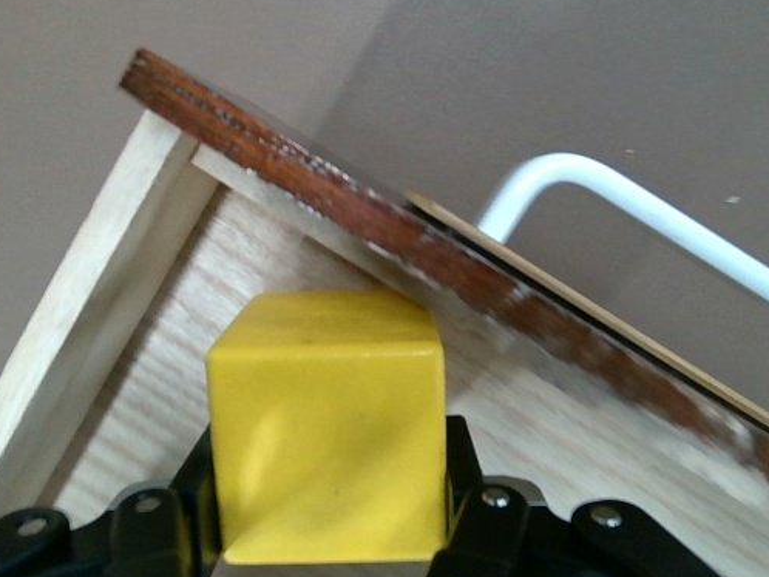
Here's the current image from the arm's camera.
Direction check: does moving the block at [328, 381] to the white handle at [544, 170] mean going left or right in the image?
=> right
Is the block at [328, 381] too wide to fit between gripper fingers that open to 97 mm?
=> no
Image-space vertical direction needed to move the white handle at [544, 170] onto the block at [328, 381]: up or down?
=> down
